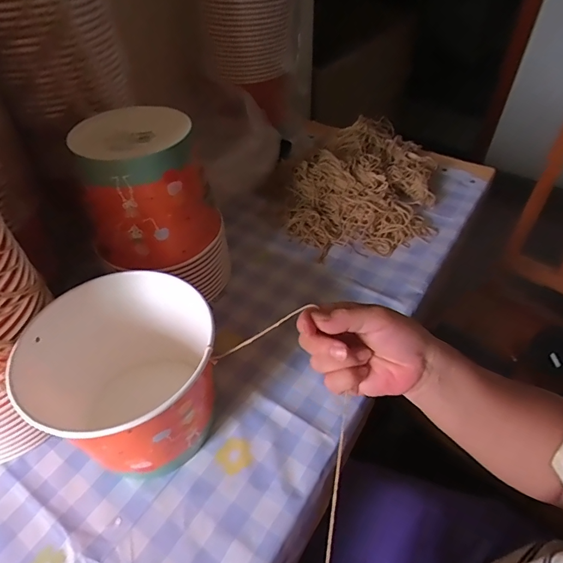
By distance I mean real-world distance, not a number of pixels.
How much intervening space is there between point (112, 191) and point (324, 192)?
35.1 centimetres

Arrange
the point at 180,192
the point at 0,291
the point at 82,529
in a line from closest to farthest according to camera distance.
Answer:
the point at 0,291 < the point at 82,529 < the point at 180,192

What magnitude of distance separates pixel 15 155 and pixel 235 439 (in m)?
0.387

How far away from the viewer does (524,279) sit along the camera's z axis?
0.929 meters

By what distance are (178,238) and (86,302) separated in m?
0.123

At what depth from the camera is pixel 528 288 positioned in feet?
3.118

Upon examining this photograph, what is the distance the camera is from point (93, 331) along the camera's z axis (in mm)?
404

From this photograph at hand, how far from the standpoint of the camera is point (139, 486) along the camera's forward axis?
0.393 metres

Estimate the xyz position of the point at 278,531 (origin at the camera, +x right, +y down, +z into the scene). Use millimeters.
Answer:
(-3, 221, 363)

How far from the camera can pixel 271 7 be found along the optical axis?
26.03 inches

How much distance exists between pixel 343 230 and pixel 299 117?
0.335 meters

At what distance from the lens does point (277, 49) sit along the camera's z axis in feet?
2.365

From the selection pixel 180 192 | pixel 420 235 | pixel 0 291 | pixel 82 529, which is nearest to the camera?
pixel 0 291

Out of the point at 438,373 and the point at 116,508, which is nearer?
the point at 438,373

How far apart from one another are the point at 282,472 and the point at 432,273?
356 mm

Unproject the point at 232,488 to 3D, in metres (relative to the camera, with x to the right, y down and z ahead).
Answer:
(-0.047, 0.196, 0.389)

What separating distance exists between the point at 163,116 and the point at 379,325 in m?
0.340

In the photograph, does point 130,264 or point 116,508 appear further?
point 130,264

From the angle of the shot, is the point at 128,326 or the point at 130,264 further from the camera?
the point at 130,264

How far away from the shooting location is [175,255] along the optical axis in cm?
47.9

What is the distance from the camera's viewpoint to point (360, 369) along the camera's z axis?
0.339 meters

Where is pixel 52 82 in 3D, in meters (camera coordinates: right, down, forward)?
(-0.251, -0.218, 0.449)

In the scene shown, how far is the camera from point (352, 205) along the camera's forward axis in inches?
25.84
